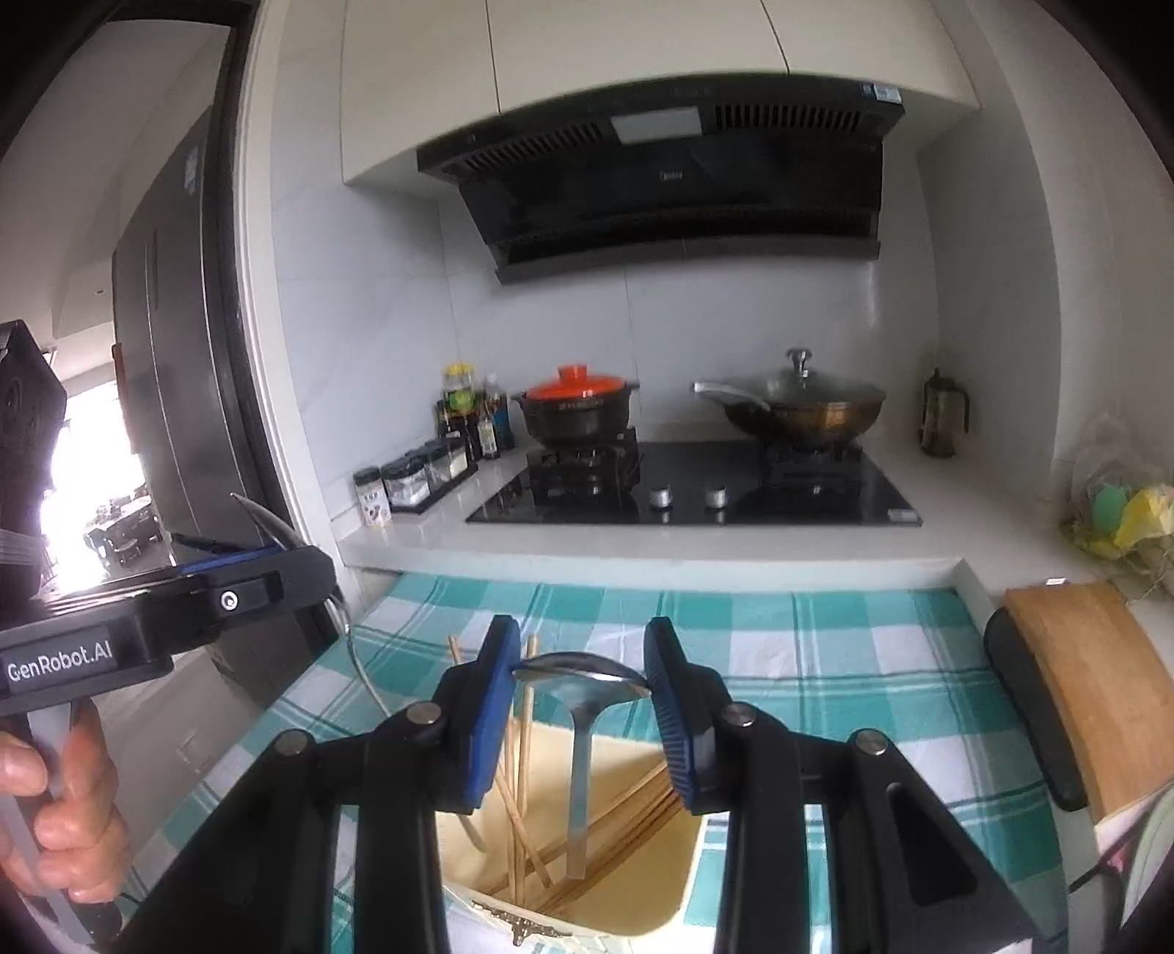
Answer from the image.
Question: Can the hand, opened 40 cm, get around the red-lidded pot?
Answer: yep

